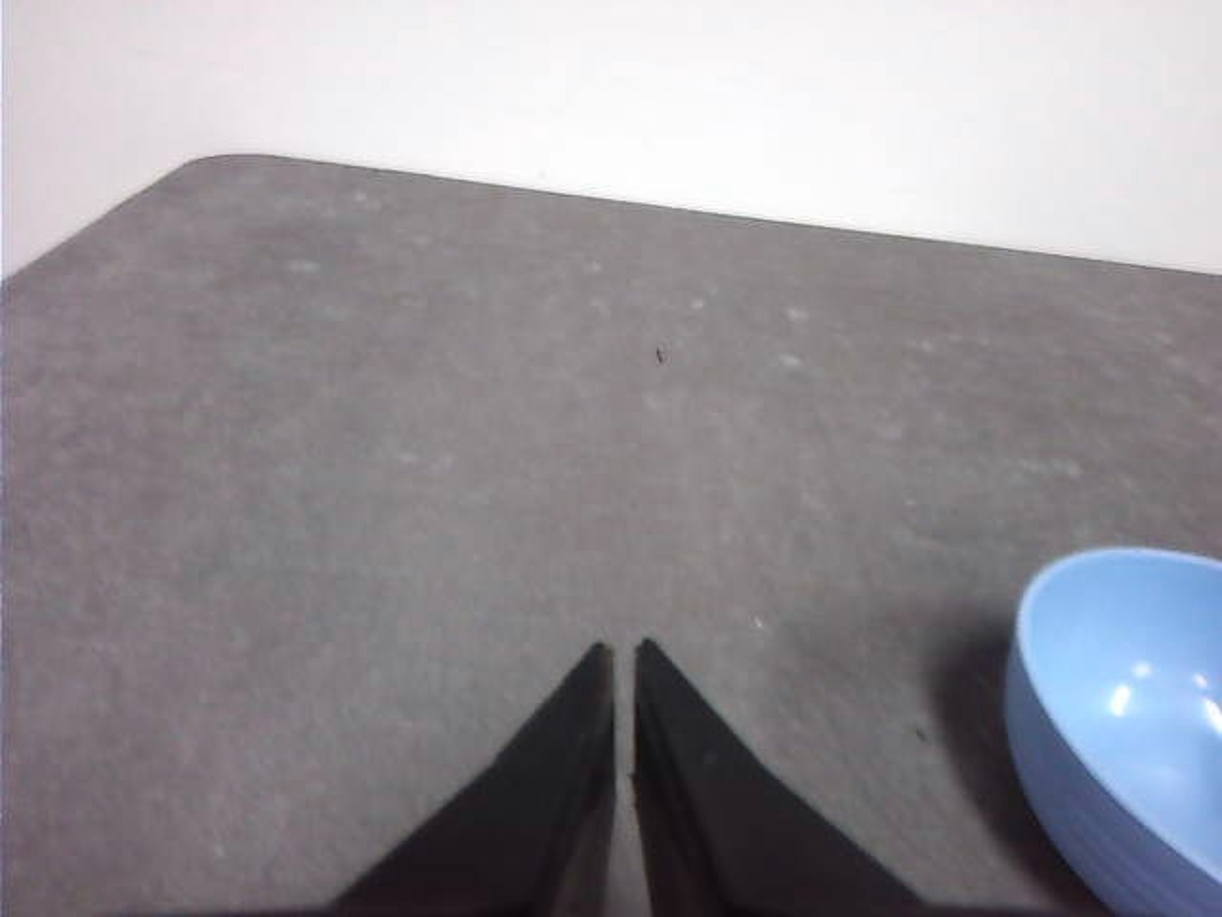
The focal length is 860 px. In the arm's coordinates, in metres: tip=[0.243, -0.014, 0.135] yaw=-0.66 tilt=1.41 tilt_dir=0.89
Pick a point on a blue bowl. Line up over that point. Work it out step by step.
Blue bowl: pixel (1114, 679)
Going straight down, the gripper lands: below the picture
Offset right in the picture ≈ 0.168 m
Offset up in the picture ≈ 0.116 m
Picture right, in the arm's axes = (cos(yaw), sin(yaw)) = (cos(-0.66), sin(-0.66)) = (0.790, -0.613)
Picture up, in the arm's axes = (-sin(yaw), cos(yaw)) = (0.613, 0.790)
Move = offset right · picture right + offset up · picture up = 0.168 · (0.790, -0.613) + 0.116 · (0.613, 0.790) = (0.204, -0.011) m
Target = tip + move = (0.243, -0.014) + (0.204, -0.011) = (0.447, -0.025) m
Length of the move = √(0.204² + (-0.011)²) = 0.204 m
Already lined up (within 0.02 m)? 0.204 ≥ 0.02, so no
